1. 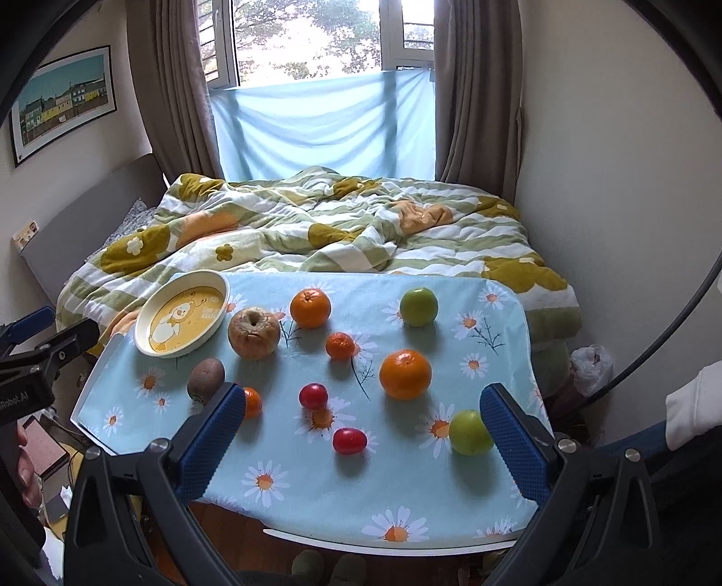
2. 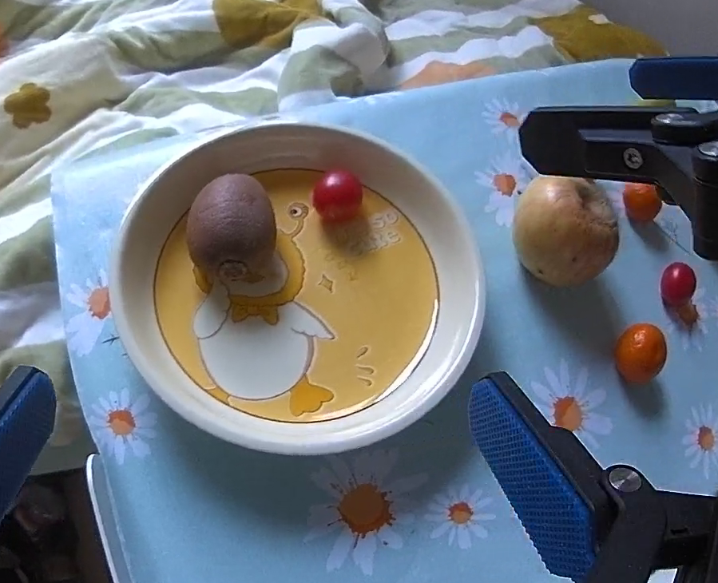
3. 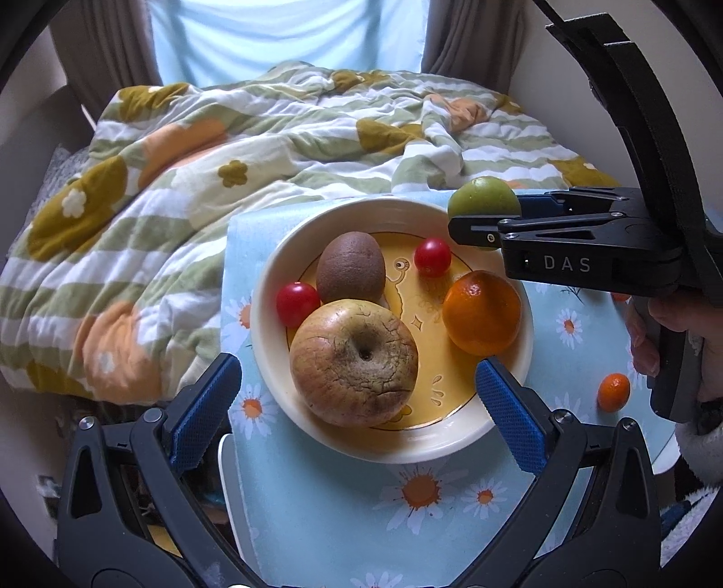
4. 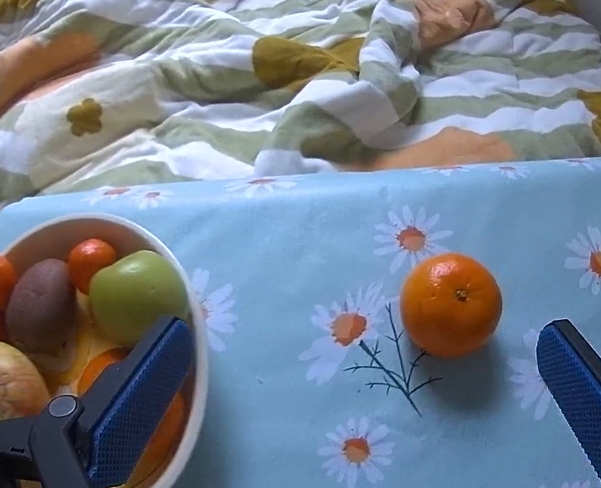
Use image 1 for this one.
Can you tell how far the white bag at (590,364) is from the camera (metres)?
about 0.576 m
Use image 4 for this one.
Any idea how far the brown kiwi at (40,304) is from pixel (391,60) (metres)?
about 0.549 m
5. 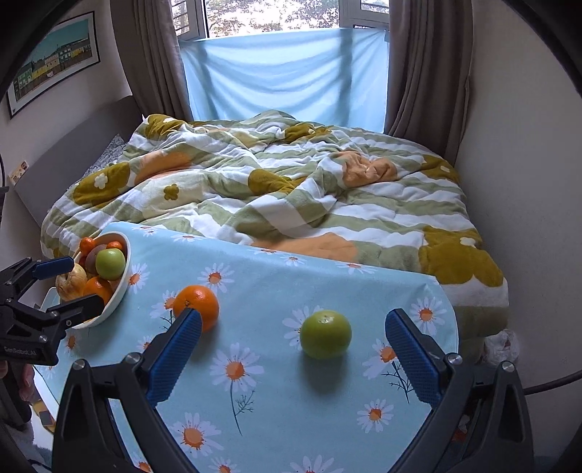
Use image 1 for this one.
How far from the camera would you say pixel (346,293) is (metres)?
about 0.446 m
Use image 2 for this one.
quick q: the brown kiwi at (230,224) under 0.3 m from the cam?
yes
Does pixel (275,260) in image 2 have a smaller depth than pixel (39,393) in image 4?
no
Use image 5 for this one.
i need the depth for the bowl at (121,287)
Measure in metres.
about 0.257 m
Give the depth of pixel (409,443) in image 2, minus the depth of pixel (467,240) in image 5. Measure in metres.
-0.154 m
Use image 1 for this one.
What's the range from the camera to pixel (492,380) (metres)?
about 0.317 m
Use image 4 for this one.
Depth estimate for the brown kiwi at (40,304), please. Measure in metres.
about 0.217 m
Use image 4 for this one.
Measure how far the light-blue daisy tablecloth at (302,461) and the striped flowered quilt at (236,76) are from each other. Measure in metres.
about 0.567 m
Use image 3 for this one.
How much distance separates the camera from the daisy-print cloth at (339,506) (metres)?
about 0.139 m
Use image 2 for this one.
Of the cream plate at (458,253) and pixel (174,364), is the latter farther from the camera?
no
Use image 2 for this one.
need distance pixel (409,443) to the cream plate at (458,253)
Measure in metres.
about 0.109 m
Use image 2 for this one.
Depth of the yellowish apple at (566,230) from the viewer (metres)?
about 0.267 m
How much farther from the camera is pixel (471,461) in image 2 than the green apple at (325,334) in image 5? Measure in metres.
0.057 m
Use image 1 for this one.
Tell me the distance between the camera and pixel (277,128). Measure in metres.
about 1.321 m
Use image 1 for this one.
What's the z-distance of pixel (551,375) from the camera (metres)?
about 0.578 m
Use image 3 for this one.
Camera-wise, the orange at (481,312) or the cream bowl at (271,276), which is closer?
the orange
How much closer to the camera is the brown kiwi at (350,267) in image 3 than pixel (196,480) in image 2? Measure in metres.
0.039 m
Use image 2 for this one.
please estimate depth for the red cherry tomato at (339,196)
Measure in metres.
about 0.284 m
